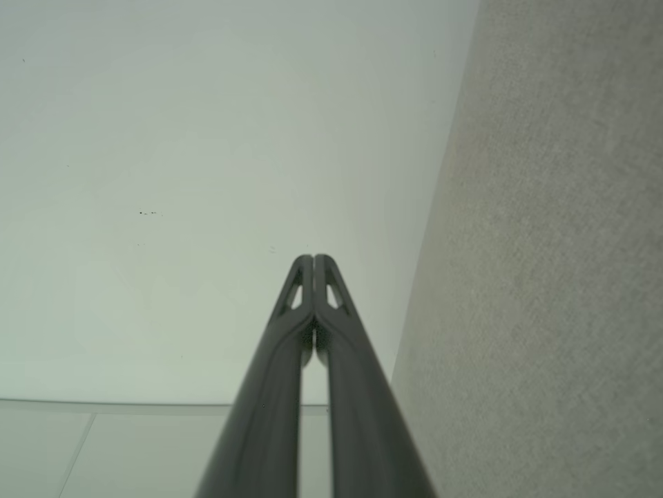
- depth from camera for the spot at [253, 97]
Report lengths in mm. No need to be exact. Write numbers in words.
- Four hundred forty-seven millimetres
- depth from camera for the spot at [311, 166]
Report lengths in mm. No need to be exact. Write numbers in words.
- Four hundred ninety-seven millimetres
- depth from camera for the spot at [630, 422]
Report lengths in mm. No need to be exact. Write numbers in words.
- One hundred forty-four millimetres
